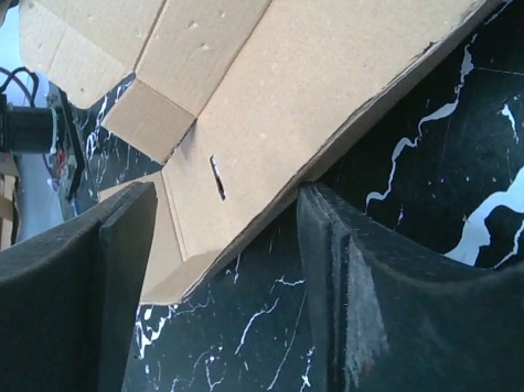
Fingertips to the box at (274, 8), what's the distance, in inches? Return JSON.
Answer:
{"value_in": 4.2}
